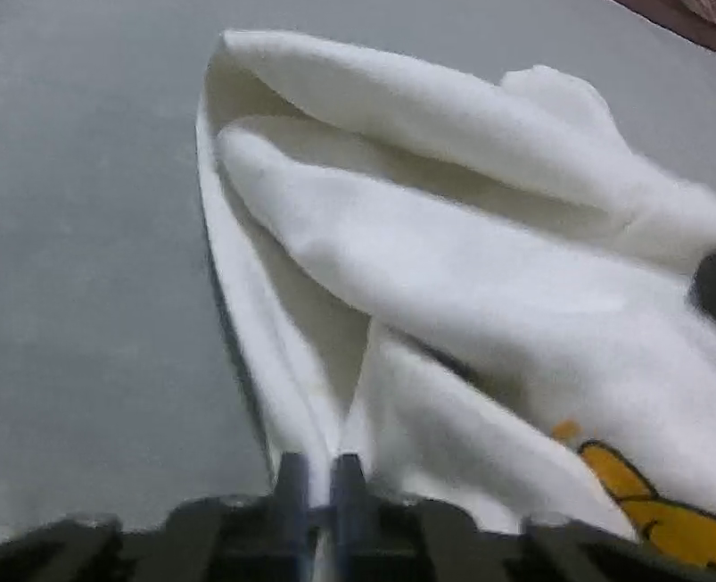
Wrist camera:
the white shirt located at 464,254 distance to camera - 17.4 centimeters
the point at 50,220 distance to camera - 19.4 centimeters
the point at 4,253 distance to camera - 17.9 centimeters
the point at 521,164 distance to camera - 18.5 centimeters
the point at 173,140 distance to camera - 24.3 centimeters
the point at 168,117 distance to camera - 25.3 centimeters
